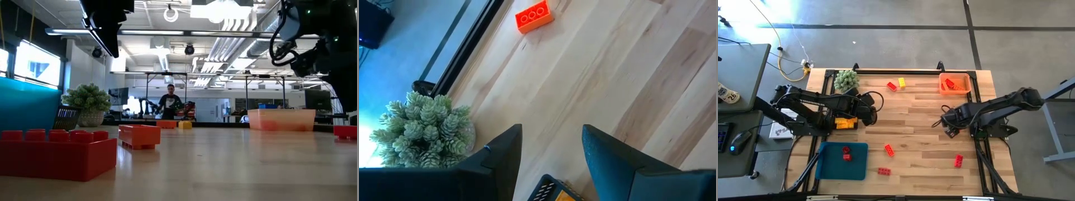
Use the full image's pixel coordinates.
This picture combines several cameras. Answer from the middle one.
**Does the red block located at <533, 16> appear on the right-hand side relative to the gripper?
[A] Yes [B] No**
B

**Tell me whether the red block located at <533, 16> is above or below the gripper axis in the wrist view, and how far.
[A] up 0.091 m [B] down 0.091 m**
A

**How far forward along the tool axis does the red block located at <533, 16> sit relative to the gripper's fingertips?
[A] 0.169 m [B] 0.267 m**
B

